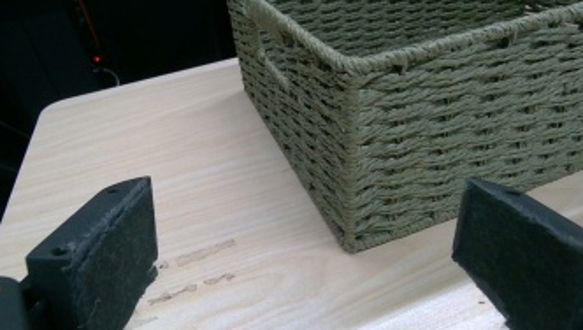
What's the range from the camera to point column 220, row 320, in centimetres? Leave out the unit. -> 20.9
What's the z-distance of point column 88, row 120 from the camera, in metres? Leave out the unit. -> 0.405
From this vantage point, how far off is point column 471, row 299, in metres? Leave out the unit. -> 0.207
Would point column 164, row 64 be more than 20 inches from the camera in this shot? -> yes
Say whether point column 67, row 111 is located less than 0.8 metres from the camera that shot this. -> yes
